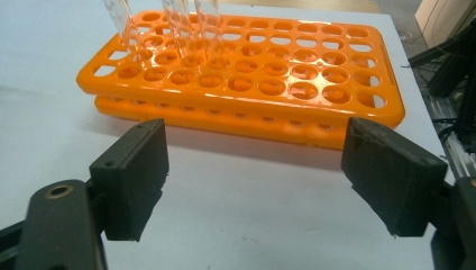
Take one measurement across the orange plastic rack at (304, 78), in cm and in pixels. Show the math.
Physical size ≈ 23.7 cm
Edges: (86, 65), (397, 91)
Size in the image = sqrt((397 - 86)^2 + (91 - 65)^2) = 312 px
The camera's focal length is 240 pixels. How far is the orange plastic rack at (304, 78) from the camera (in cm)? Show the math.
Distance from the camera = focal length * physical size / size in the image = 240 * 23.7 / 312 = 18.2 cm
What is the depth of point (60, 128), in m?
0.219
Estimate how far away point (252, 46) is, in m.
0.211
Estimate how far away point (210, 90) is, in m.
0.172
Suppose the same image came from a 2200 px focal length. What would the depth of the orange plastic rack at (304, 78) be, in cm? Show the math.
Distance from the camera = focal length * physical size / size in the image = 2200 * 23.7 / 312 = 167.1 cm
